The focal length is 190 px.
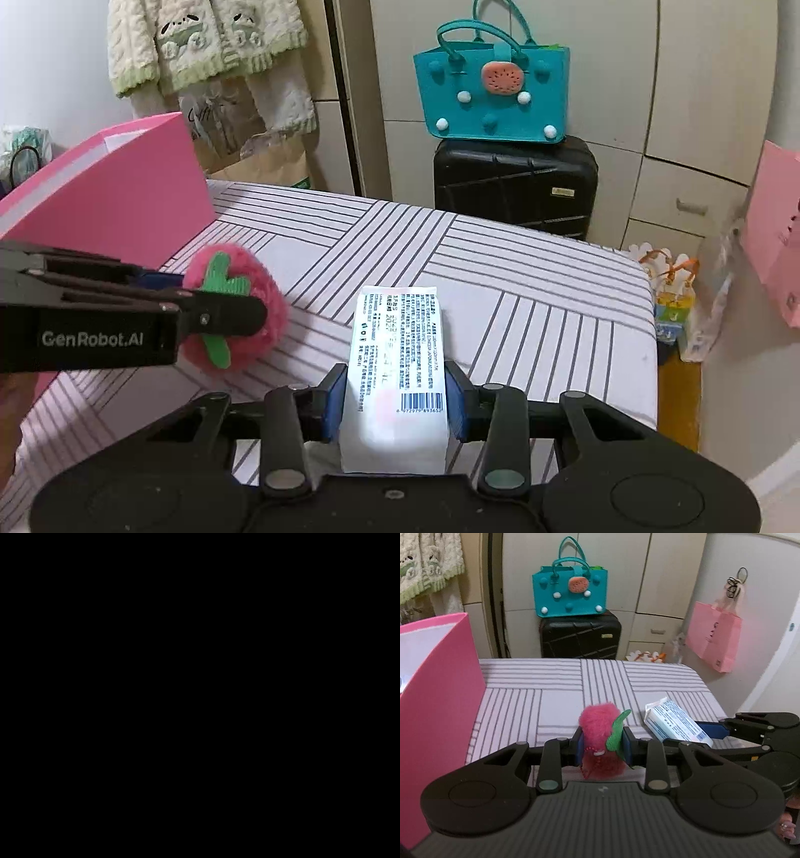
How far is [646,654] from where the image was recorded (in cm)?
115.1

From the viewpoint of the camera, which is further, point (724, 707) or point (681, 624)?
point (681, 624)

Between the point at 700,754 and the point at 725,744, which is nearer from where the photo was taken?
the point at 700,754

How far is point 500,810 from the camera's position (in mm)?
41

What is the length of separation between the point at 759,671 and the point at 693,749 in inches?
28.77

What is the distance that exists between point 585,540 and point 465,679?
2.696ft

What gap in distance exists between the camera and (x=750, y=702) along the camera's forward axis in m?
0.624

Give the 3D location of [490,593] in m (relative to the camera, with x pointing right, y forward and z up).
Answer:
(-0.418, 0.543, 0.352)

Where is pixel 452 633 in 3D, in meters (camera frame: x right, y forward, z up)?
(-0.138, 0.126, 0.050)

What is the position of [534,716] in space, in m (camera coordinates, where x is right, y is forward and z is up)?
(-0.078, 0.206, -0.034)

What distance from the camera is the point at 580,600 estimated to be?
69.7cm

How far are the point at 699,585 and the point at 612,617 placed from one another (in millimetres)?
597

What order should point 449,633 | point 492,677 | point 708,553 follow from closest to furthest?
point 449,633 < point 492,677 < point 708,553

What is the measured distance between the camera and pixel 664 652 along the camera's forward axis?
1.139 m

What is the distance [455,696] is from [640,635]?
105.9cm

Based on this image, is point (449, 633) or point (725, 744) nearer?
point (449, 633)

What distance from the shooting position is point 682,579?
85.1 cm

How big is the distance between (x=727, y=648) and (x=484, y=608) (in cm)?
125.5

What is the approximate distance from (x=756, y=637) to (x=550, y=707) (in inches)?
30.84

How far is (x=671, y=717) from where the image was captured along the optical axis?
7.61 inches

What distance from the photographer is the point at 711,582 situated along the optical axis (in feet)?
2.525

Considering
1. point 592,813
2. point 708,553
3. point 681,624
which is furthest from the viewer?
point 681,624

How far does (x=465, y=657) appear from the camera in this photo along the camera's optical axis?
159 mm
